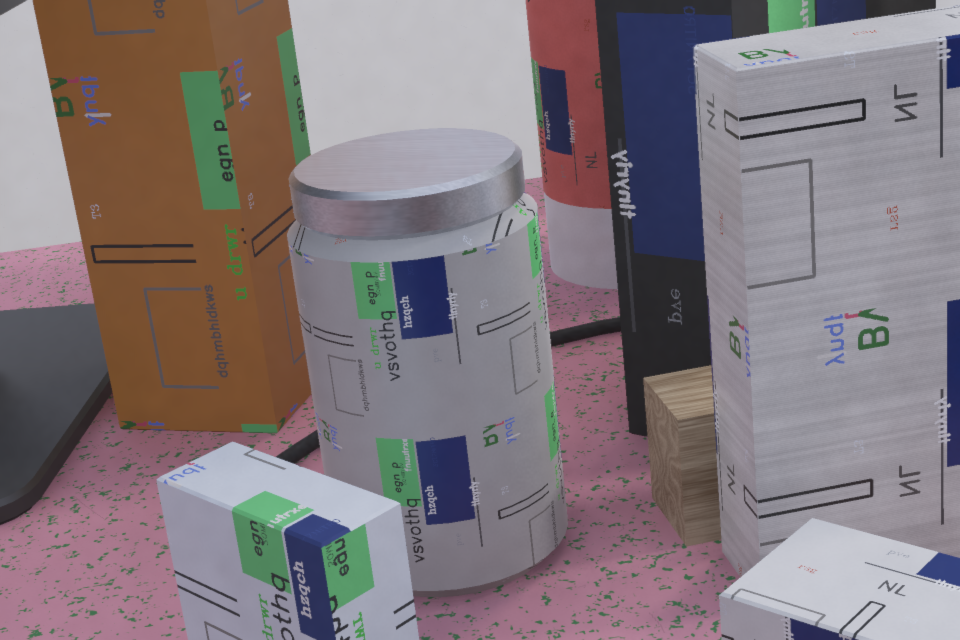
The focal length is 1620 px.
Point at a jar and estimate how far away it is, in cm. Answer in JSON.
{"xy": [433, 346], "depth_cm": 48.4}
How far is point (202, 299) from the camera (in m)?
0.639
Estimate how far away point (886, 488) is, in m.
0.488
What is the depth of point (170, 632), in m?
0.519
